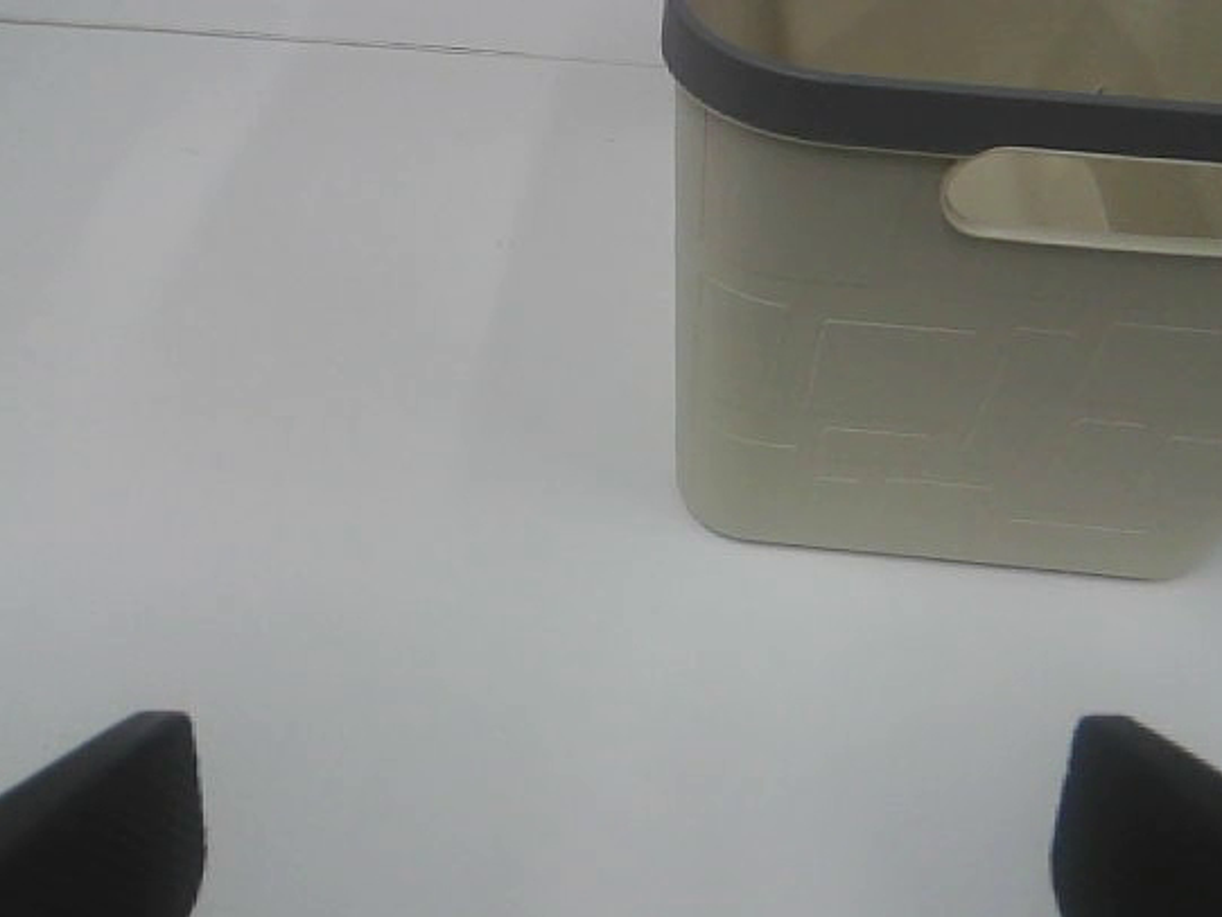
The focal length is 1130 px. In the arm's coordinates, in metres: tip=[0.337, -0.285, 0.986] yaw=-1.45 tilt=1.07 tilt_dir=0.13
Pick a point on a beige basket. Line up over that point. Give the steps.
Beige basket: at (997, 339)
Where the gripper would land: below the picture
Error right in the picture: about 0.113 m
Error up in the picture: about 0.205 m
Picture right, in the arm's axes = (cos(yaw), sin(yaw)) = (cos(-1.45), sin(-1.45)) = (0.121, -0.993)
Picture up, in the arm's axes = (-sin(yaw), cos(yaw)) = (0.993, 0.121)
Move = error right * picture right + error up * picture up = 0.113 * (0.121, -0.993) + 0.205 * (0.993, 0.121) = (0.217, -0.087) m
Target = tip + move = (0.337, -0.285) + (0.217, -0.087) = (0.554, -0.372) m
Length of the move = sqrt(0.217^2 + (-0.087)^2) = 0.234 m
Lined up before the move (within 0.02 m)? 0.234 >= 0.02, so no
